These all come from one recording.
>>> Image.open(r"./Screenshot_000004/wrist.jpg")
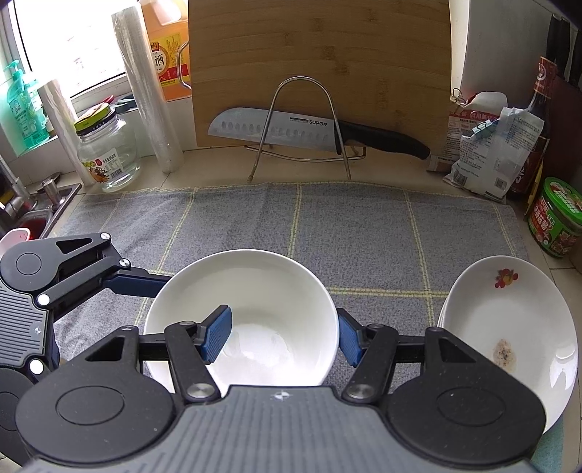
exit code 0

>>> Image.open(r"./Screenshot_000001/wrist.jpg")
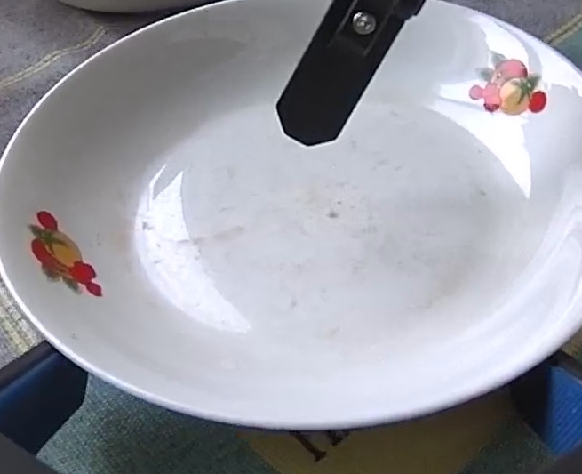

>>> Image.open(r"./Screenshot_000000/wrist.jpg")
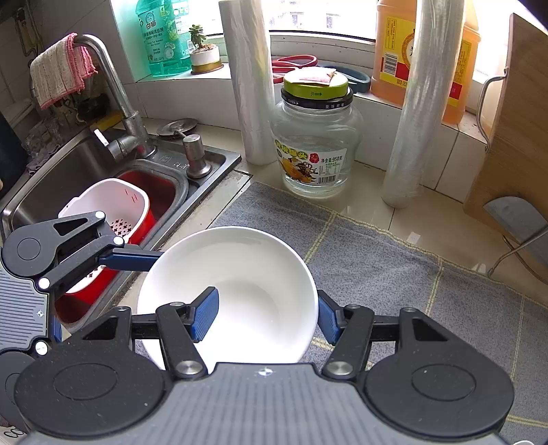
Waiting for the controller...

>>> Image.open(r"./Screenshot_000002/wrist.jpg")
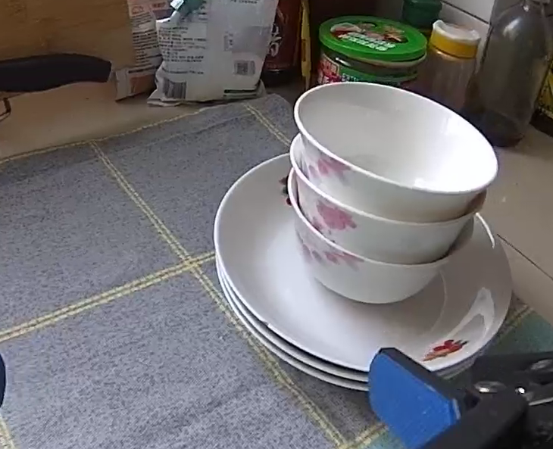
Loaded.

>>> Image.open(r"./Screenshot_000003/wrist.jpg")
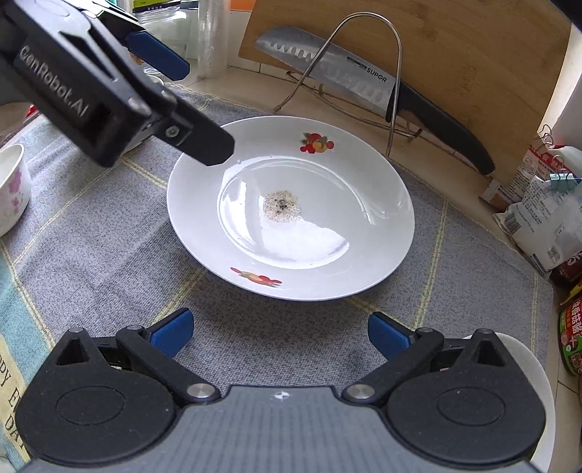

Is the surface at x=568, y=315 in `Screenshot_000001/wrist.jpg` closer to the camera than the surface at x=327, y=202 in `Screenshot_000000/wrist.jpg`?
Yep.
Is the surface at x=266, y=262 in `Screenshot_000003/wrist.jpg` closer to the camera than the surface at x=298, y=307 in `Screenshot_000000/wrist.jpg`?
Nope.
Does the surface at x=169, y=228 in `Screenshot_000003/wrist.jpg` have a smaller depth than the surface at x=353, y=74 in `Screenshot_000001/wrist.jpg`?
Nope.
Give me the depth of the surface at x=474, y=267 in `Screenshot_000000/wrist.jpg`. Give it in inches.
Approximately 9.2 in.
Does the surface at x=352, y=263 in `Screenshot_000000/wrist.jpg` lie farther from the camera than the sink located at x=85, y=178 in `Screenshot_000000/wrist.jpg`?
Nope.
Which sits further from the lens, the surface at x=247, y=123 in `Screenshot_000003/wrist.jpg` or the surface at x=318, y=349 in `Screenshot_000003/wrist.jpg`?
The surface at x=247, y=123 in `Screenshot_000003/wrist.jpg`.
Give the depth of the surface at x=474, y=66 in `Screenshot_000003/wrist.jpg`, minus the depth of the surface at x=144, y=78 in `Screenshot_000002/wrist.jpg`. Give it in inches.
-13.1 in.
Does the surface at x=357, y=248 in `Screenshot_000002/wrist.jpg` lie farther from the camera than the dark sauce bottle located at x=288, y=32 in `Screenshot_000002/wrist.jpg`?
Nope.
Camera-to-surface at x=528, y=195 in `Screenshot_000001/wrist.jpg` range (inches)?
Approximately 6.9 in.
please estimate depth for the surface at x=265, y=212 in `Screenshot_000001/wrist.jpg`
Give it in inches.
Approximately 7.3 in.
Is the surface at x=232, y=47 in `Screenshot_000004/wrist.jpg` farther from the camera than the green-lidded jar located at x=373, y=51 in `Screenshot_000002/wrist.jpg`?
Nope.
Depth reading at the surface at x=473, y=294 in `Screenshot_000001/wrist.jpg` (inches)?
Approximately 6.3 in.
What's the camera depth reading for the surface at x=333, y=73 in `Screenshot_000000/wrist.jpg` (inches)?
Approximately 9.1 in.
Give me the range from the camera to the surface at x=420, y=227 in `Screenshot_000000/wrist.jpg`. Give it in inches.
Approximately 11.0 in.
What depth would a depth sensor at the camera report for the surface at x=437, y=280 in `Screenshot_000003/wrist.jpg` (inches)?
Approximately 7.7 in.
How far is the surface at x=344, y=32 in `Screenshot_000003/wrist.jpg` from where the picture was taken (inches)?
Approximately 8.3 in.
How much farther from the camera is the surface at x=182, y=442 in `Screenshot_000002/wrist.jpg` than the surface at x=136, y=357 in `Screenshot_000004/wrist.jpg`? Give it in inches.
7.7 in.
